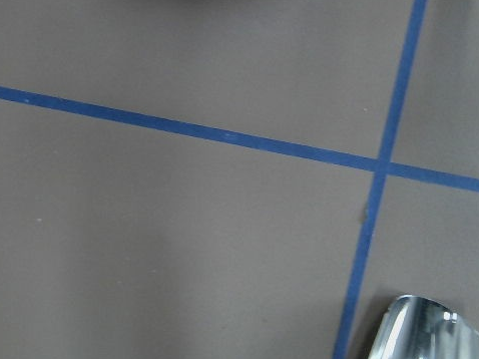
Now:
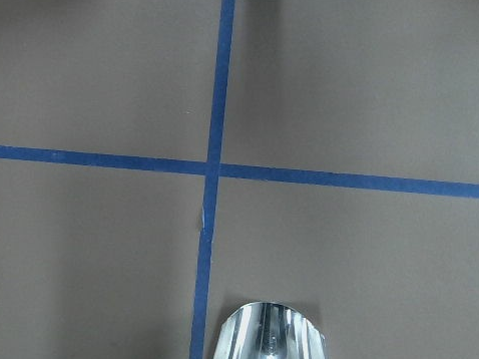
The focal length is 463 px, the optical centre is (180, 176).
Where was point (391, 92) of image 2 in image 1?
out of view
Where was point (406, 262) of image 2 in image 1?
out of view
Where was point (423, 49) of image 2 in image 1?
out of view
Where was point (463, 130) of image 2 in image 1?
out of view
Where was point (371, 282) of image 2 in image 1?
out of view
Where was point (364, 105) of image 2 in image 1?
out of view
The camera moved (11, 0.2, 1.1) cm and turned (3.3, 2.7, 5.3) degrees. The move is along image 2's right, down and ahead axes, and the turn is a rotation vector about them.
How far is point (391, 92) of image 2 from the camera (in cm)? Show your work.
In image 1: out of view, so can't triangulate
Depth ≈ 34.1 cm
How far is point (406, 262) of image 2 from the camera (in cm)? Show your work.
In image 1: out of view, so can't triangulate
Depth ≈ 33.6 cm
